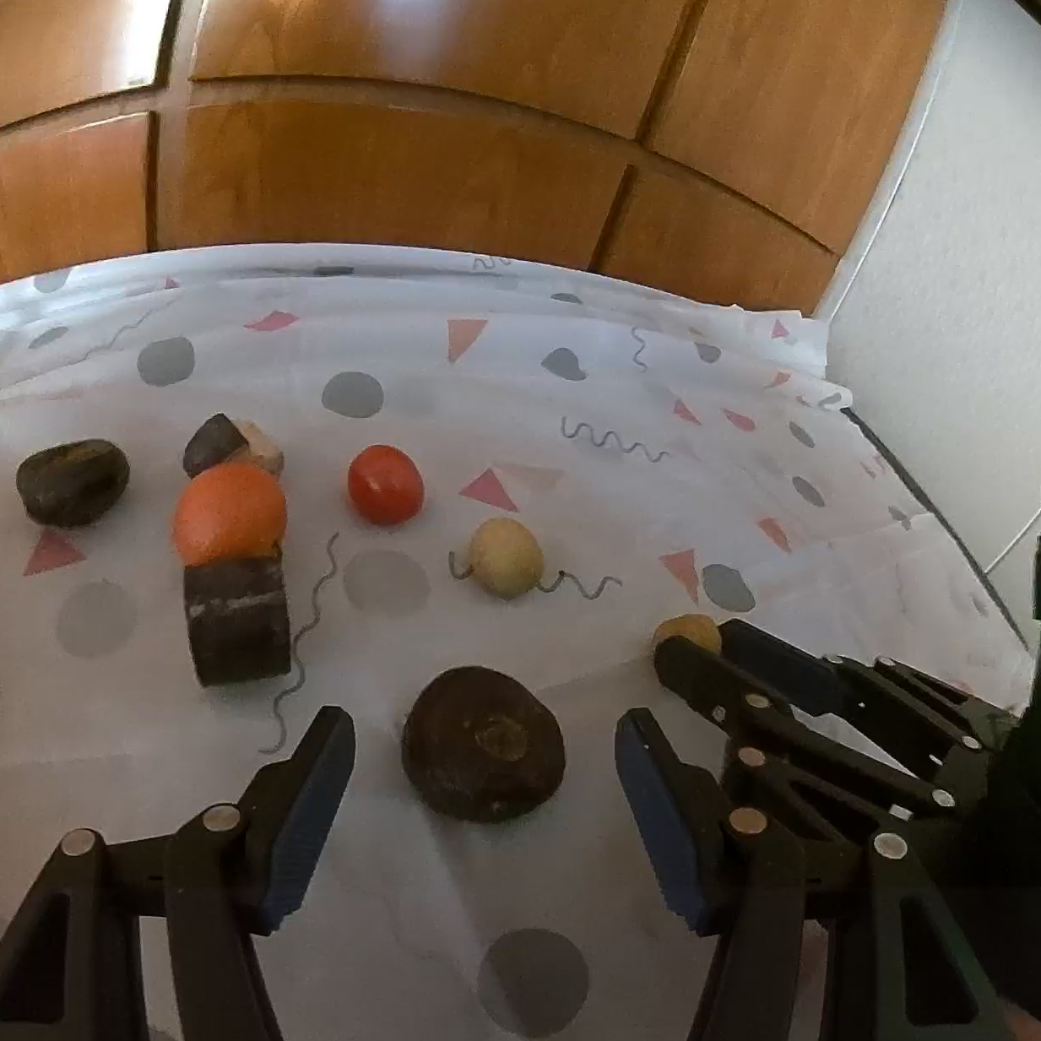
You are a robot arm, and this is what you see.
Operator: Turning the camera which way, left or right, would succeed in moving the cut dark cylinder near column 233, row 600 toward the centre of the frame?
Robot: left
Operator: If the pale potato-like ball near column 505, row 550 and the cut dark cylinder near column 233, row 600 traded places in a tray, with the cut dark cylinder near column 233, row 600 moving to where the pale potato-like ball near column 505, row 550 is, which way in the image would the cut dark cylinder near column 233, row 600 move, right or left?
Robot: right
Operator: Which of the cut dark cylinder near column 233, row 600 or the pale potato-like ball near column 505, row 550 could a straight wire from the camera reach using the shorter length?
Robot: the cut dark cylinder
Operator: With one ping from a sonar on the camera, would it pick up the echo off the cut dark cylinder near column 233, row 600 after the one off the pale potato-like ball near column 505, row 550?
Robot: no
